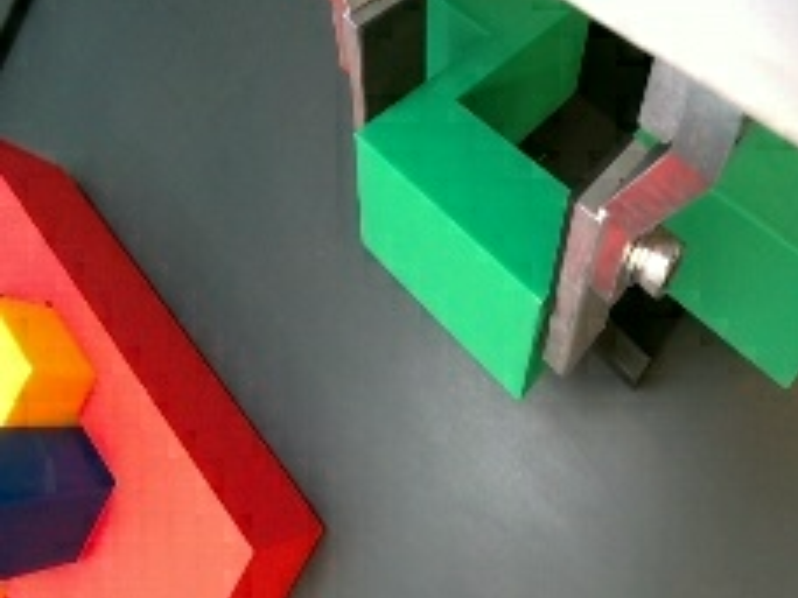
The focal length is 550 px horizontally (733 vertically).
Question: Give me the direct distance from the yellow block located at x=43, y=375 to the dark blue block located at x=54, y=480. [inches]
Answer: 1.2

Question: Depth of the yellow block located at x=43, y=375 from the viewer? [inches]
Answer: 8.2

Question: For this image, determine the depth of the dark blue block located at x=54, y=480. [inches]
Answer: 8.0

